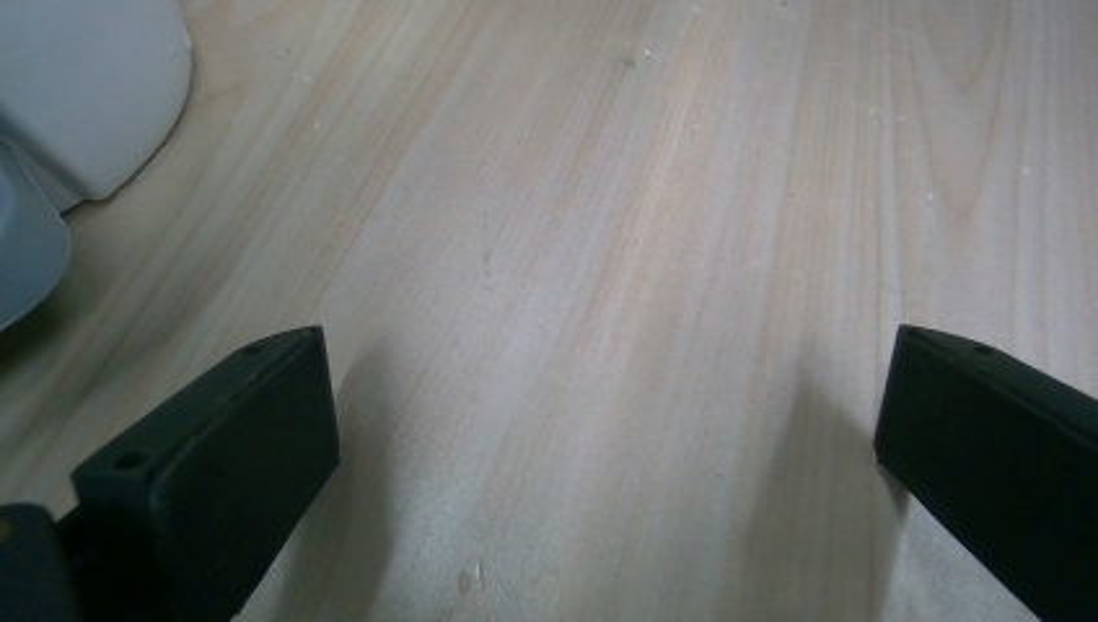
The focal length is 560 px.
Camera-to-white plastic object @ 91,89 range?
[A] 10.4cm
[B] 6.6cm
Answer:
[A] 10.4cm
